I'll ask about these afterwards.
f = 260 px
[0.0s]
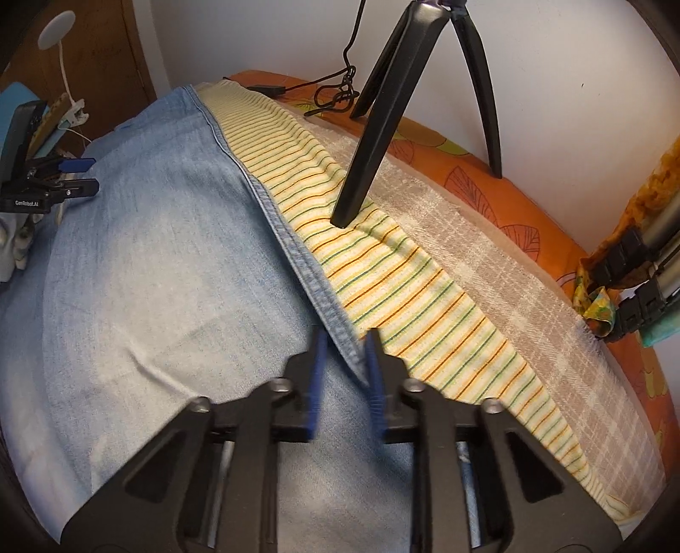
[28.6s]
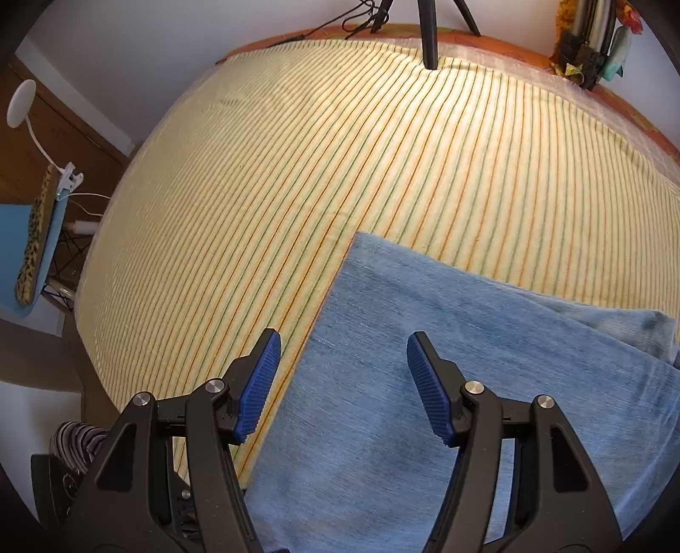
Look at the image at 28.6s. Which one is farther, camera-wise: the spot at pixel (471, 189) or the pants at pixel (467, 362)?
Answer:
spot at pixel (471, 189)
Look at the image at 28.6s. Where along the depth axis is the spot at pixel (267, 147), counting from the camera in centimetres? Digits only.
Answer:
22.2
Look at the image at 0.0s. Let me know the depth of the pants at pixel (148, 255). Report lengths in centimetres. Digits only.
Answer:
14.4
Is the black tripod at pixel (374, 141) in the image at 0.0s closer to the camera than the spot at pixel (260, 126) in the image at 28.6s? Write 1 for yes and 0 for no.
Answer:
1
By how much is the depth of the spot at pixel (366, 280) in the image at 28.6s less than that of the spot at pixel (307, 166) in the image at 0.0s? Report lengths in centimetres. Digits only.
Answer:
3.4
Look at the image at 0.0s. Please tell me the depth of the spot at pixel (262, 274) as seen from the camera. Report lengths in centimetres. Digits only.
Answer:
14.1
